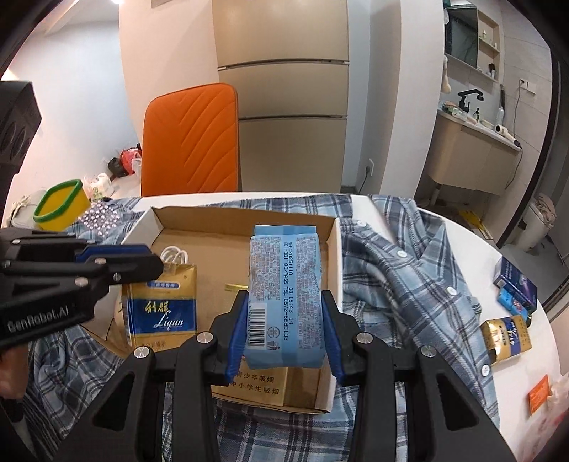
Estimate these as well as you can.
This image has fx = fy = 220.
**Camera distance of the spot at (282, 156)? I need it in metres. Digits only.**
0.929

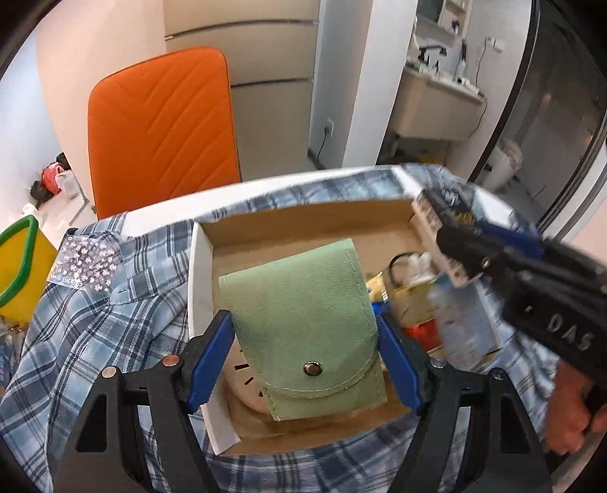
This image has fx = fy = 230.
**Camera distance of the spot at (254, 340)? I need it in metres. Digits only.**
0.103

